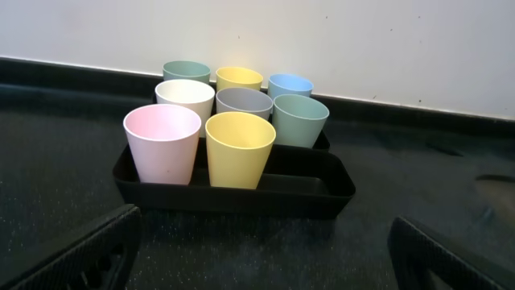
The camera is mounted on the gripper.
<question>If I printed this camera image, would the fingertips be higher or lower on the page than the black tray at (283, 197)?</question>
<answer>In the camera image, the fingertips appear lower than the black tray at (283, 197).</answer>
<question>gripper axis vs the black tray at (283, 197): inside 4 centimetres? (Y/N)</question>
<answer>N.</answer>
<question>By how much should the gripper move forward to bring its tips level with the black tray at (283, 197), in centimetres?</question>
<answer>Looks like 14.9 centimetres.</answer>
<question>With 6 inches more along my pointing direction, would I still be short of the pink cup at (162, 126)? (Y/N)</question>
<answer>Y.</answer>
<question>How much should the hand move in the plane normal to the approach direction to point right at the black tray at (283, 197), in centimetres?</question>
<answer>Go 2.3 centimetres to the right and 9.5 centimetres down.</answer>
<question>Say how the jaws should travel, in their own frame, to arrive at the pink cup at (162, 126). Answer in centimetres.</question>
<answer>In the end effector's own frame, reaching the pink cup at (162, 126) takes a move of 11.4 centimetres to the left, 3.7 centimetres down and 19.5 centimetres forward.</answer>
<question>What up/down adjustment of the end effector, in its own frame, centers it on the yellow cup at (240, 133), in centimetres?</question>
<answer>Go 4.8 centimetres down.</answer>
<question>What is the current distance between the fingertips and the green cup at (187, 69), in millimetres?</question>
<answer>That's about 388 millimetres.</answer>
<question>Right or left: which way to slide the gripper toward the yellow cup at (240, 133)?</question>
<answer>I'm going with left.</answer>
